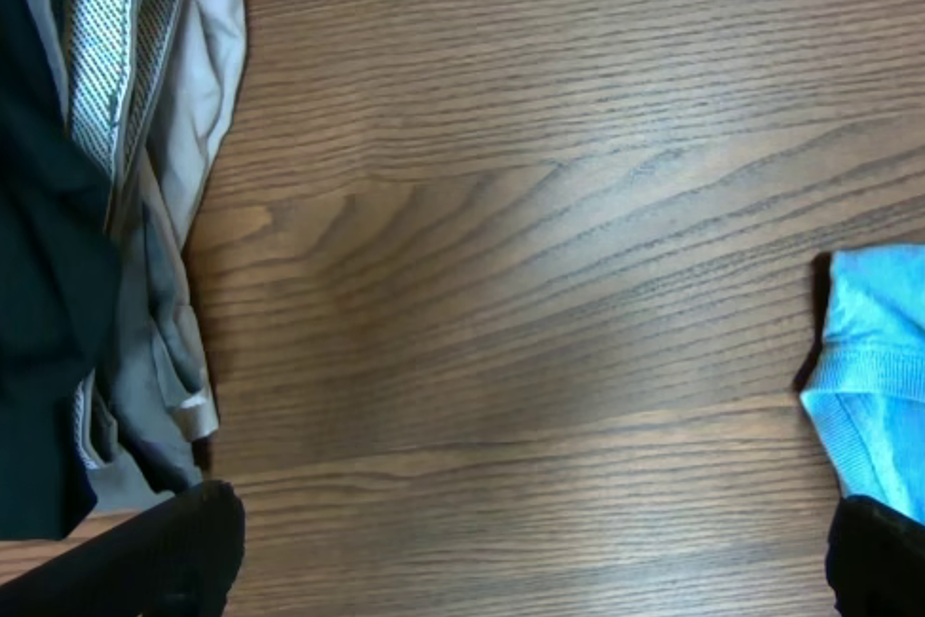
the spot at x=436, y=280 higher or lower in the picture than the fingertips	Higher.
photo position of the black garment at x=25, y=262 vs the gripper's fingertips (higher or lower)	Higher.
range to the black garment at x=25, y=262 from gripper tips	6.3 inches.
